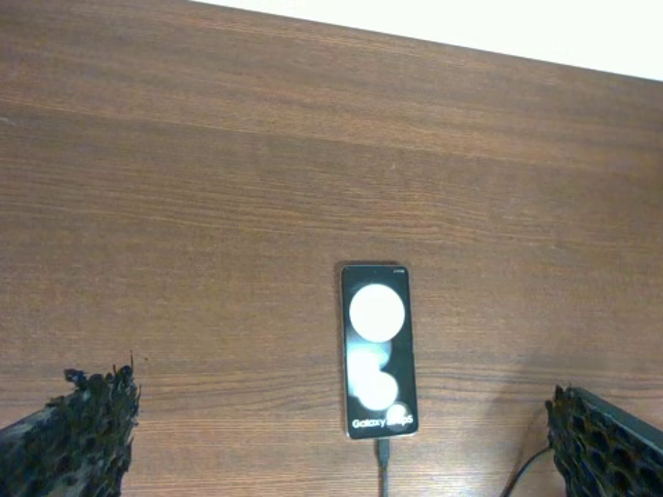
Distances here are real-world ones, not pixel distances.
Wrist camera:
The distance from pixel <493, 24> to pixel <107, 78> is 42.8 cm.
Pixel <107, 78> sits 45.6 cm from the camera.
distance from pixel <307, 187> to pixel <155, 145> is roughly 15.5 cm
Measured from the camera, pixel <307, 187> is 47.0 cm away.
